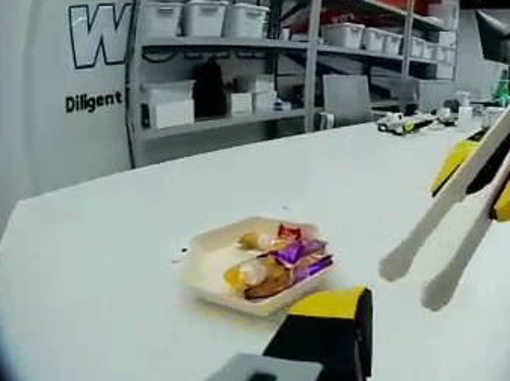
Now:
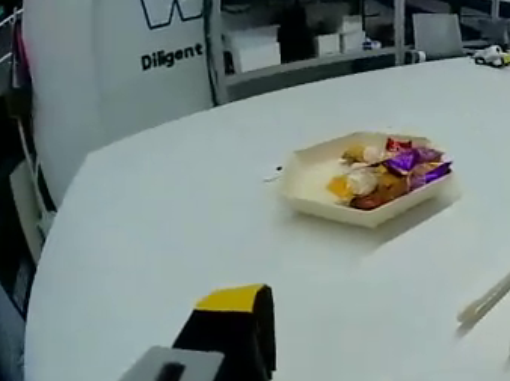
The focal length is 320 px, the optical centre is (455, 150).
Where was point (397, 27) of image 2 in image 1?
[307, 89]
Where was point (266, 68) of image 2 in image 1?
[180, 126]
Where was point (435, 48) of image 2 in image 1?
[343, 111]
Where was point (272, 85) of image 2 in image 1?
[183, 149]
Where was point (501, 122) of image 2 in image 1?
[393, 200]
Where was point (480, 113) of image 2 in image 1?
[373, 191]
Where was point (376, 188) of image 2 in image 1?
[266, 279]
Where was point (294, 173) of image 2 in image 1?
[196, 259]
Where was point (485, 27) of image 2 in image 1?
[394, 87]
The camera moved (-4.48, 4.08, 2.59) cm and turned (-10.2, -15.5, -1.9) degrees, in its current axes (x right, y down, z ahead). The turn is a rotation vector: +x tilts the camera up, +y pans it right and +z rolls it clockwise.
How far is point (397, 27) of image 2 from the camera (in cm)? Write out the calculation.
Match in image 1: (307, 89)
Lens distortion: too large to triangulate
Estimated depth: about 247.9 cm
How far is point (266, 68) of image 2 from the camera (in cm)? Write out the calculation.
Match in image 1: (180, 126)
Lens distortion: too large to triangulate
Estimated depth: about 174.6 cm
